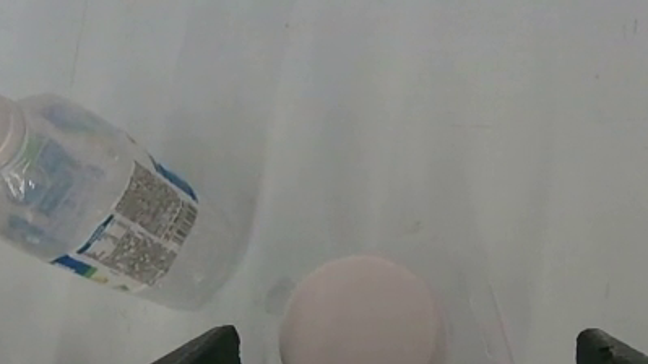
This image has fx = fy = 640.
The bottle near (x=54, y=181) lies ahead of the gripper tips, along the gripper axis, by 10 centimeters.
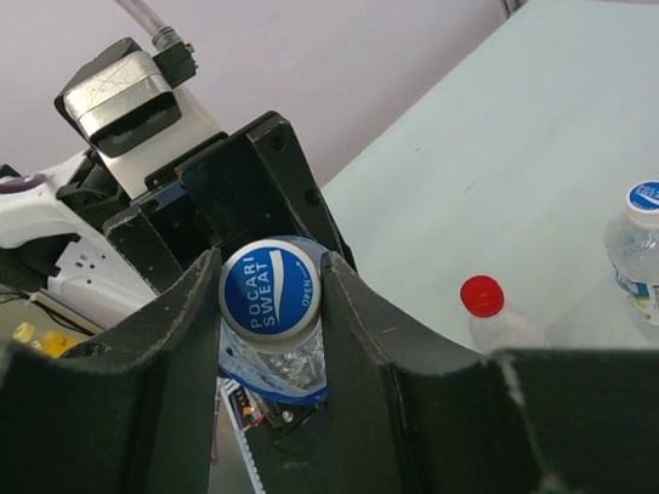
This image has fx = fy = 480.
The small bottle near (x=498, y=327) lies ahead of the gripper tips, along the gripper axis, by 9 centimeters.
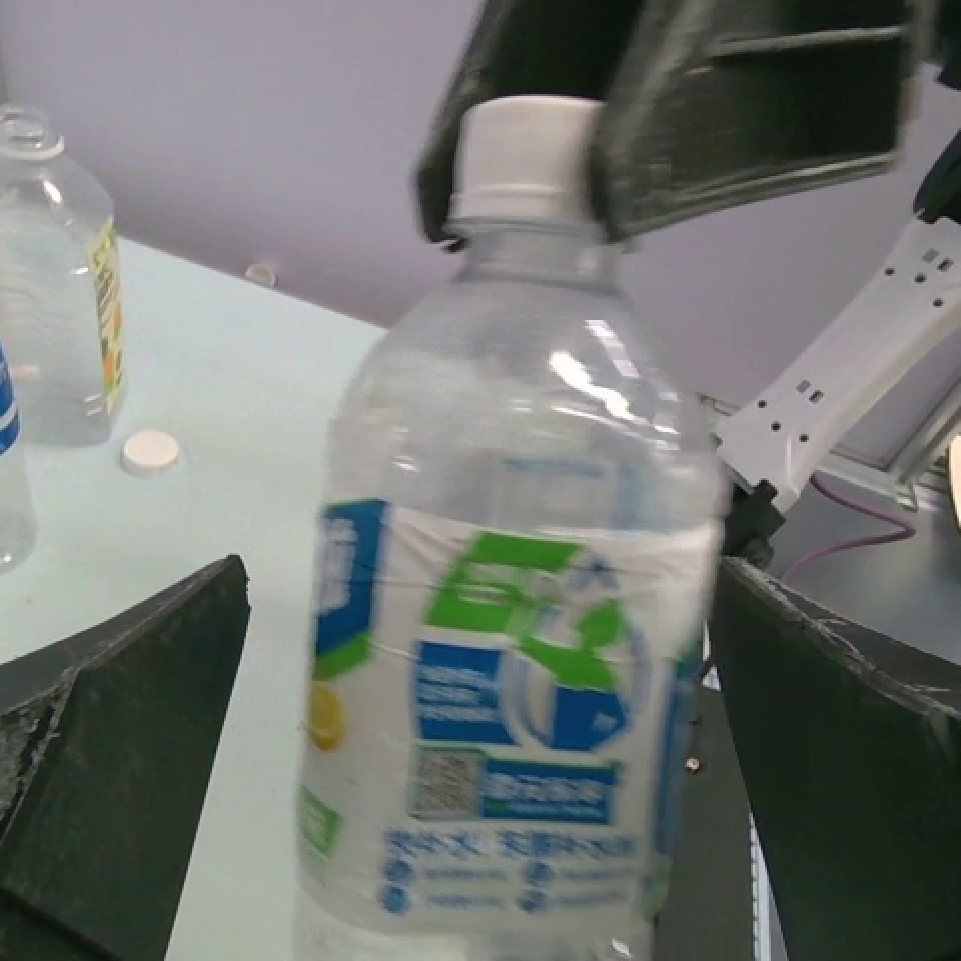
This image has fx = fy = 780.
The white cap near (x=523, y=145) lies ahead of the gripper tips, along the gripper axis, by 3 centimeters.
